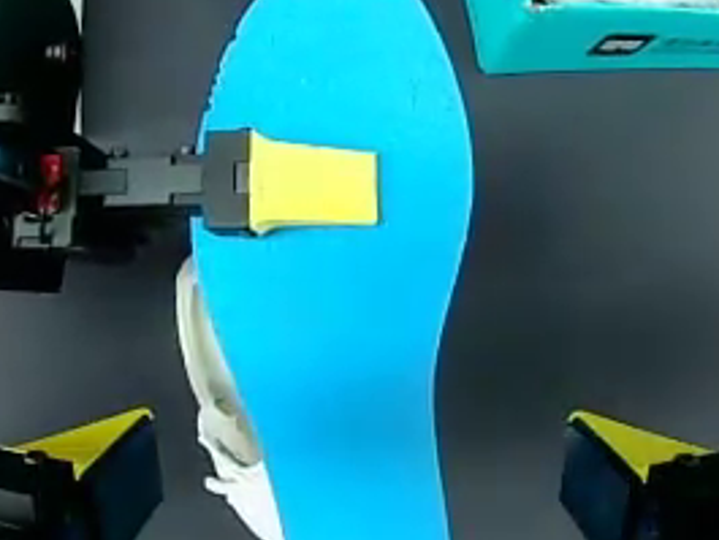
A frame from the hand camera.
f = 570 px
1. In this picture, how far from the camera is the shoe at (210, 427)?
15.1 in
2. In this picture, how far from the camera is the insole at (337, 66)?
6.9 in
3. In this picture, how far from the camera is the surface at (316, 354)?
6.8 in
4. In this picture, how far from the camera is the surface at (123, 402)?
20.4 in
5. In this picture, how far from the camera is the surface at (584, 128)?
21.3 in
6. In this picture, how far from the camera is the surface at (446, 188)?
6.8 in
